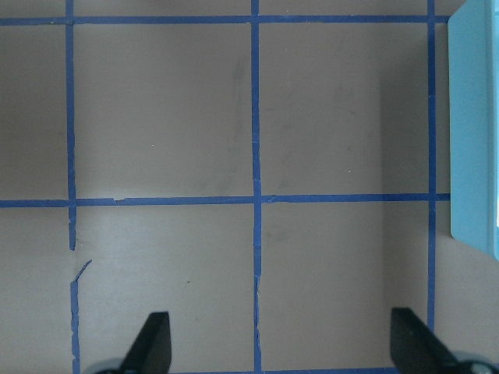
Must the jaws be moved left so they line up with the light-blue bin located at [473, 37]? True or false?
false
